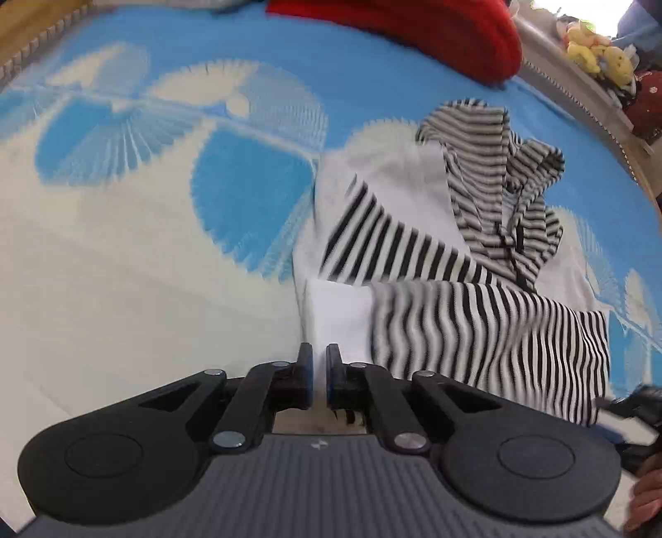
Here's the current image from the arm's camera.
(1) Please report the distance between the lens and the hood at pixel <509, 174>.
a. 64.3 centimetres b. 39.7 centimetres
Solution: b.
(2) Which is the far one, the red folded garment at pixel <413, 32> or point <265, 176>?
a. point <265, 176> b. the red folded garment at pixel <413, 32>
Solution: b.
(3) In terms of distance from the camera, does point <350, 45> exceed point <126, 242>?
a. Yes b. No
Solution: a.
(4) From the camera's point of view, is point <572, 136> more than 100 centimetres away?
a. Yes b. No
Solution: b.
